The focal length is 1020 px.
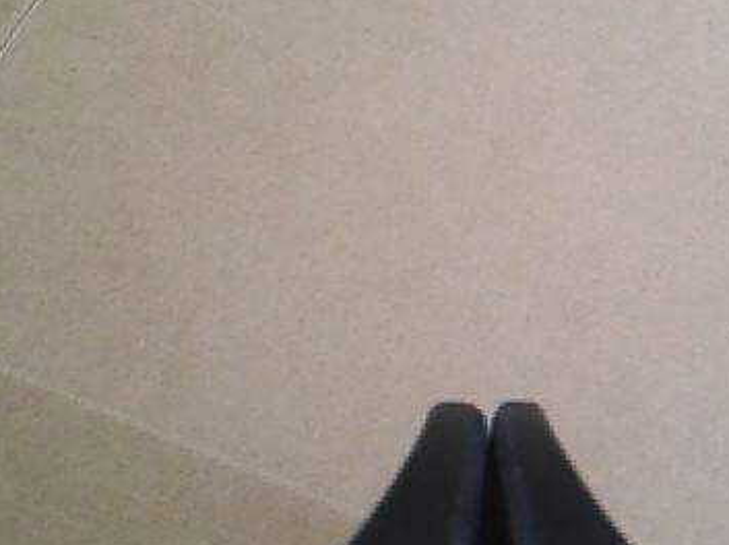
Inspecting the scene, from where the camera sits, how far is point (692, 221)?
32.5cm

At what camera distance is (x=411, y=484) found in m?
0.10

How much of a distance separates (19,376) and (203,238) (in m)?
0.07

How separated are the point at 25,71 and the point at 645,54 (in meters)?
0.21

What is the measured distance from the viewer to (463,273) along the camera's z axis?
1.052ft

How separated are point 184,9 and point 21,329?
0.395 ft

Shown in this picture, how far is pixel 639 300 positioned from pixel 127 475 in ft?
0.53

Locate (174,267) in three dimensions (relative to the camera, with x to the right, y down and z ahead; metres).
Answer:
(-0.058, -0.002, 0.324)

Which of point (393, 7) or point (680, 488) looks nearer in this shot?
point (680, 488)

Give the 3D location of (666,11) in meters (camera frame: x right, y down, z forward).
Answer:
(0.108, -0.094, 0.354)

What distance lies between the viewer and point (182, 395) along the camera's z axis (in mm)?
310

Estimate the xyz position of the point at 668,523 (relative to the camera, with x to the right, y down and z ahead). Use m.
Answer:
(0.088, 0.072, 0.293)

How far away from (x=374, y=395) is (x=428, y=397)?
16 millimetres

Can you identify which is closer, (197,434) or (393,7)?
(197,434)

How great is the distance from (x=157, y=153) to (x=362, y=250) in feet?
0.24

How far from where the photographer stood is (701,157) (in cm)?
33.3

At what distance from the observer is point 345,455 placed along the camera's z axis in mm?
303

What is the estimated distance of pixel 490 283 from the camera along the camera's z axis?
0.32 m

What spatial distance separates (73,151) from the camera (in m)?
0.34

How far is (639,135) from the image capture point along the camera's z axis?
0.34 meters
